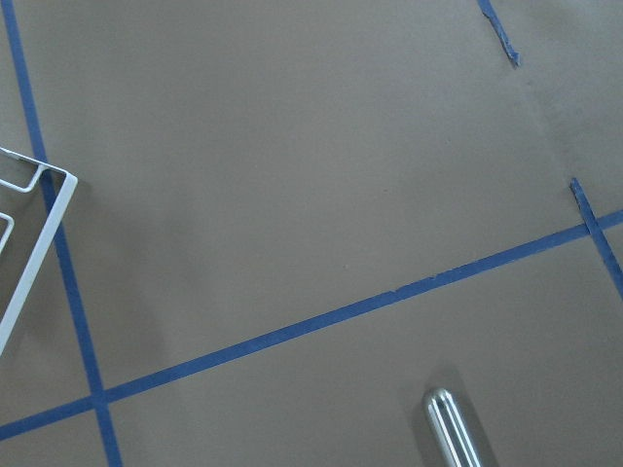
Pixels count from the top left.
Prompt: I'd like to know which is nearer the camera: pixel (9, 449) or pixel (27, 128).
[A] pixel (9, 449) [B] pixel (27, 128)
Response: A

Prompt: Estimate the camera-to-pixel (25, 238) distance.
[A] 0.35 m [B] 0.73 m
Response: A

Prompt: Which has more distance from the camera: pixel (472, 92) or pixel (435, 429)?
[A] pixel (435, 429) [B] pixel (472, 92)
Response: B

